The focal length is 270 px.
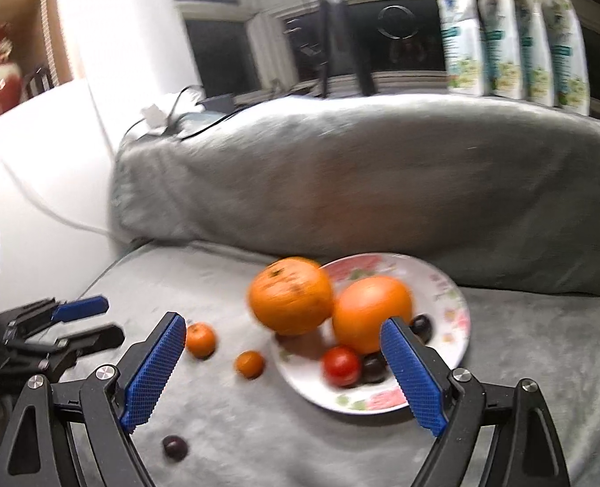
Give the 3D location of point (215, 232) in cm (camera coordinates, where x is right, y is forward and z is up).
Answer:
(-13.1, 41.0, 1.8)

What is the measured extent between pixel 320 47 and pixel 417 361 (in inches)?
14.88

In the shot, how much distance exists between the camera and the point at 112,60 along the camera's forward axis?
37.3cm

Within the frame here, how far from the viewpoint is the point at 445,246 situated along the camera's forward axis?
0.255 metres

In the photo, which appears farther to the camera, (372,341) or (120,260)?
(120,260)

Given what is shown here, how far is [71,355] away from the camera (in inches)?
4.76

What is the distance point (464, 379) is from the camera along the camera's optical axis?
6.7cm

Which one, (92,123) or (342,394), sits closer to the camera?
(342,394)

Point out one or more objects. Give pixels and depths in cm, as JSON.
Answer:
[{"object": "red tomato", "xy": [341, 365], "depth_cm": 19.2}, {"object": "white flowered plate", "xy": [451, 314], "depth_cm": 21.5}, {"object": "smaller orange fruit", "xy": [249, 363], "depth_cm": 23.0}, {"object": "dark plum", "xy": [175, 447], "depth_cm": 16.0}]

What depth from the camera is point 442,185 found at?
21.9 centimetres

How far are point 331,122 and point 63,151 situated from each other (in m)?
0.482

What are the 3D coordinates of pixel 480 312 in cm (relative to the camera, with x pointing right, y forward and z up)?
(18.9, 23.1, -7.0)

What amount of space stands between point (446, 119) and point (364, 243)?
0.157 m

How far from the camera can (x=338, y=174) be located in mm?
252

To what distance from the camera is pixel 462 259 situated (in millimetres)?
254

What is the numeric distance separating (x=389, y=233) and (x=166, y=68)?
629 millimetres

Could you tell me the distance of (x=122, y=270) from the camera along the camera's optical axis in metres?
0.441

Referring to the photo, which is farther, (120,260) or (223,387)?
(120,260)
